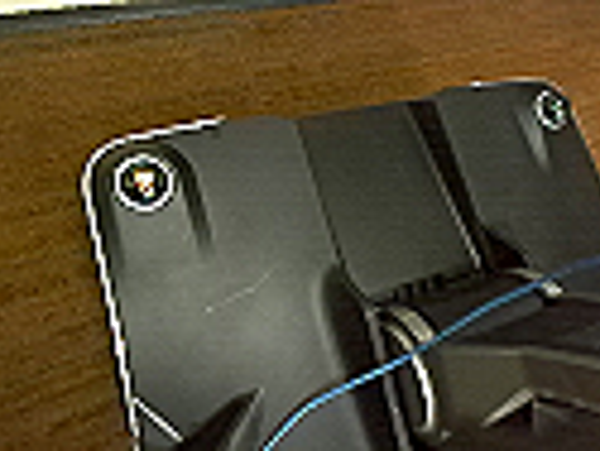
Input: Which one is farther, camera-wise: the spot at (x=160, y=232) or the spot at (x=535, y=347)?
Output: The spot at (x=160, y=232)
Input: Which one is farther, camera-wise: the spot at (x=554, y=376) or the spot at (x=453, y=256)?
Output: The spot at (x=453, y=256)
Input: Camera-to-spot at (x=458, y=357) range?
Output: 33.0 centimeters
Input: how far away is the spot at (x=535, y=347) from the spot at (x=458, y=357)
Output: 6.4 centimeters
